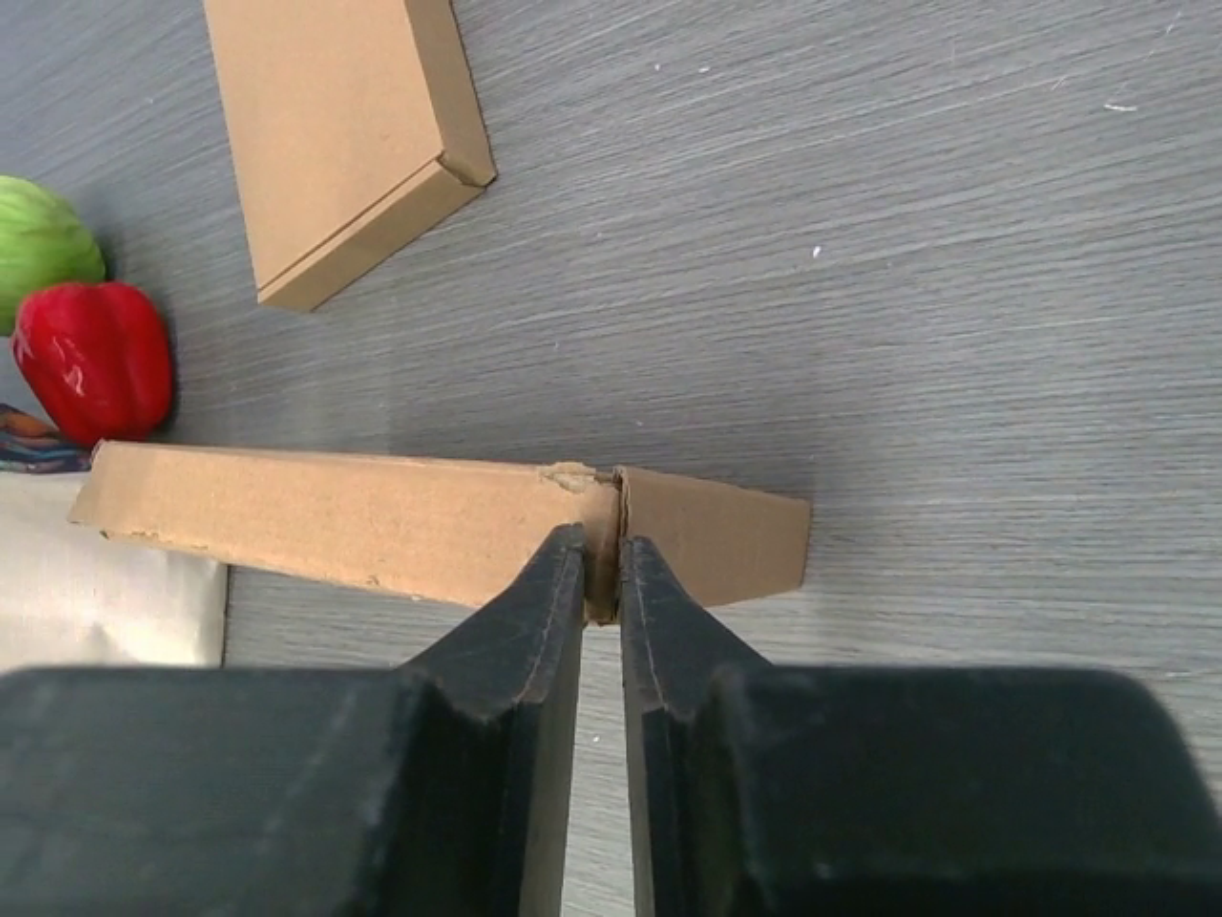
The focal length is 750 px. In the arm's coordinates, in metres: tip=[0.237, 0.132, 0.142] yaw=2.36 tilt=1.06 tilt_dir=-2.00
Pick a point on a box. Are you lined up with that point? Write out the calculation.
Box: pixel (358, 142)
Spot straight below the gripper: (755, 539)
Gap right in the image ≈ -0.192 m
Gap up in the image ≈ 0.177 m
Image right, in the arm's axes = (cos(yaw), sin(yaw)) = (cos(2.36), sin(2.36)) = (-0.710, 0.704)
Image up, in the arm's axes = (-sin(yaw), cos(yaw)) = (-0.704, -0.710)
Move = gap right * image right + gap up * image up = -0.192 * (-0.710, 0.704) + 0.177 * (-0.704, -0.710) = (0.012, -0.261) m
Goal = tip + move = (0.237, 0.132) + (0.012, -0.261) = (0.249, -0.129) m
Length of the move = sqrt(0.012^2 + (-0.261)^2) = 0.261 m
Lined up (within 0.02 m)? 0.261 >= 0.02, so no
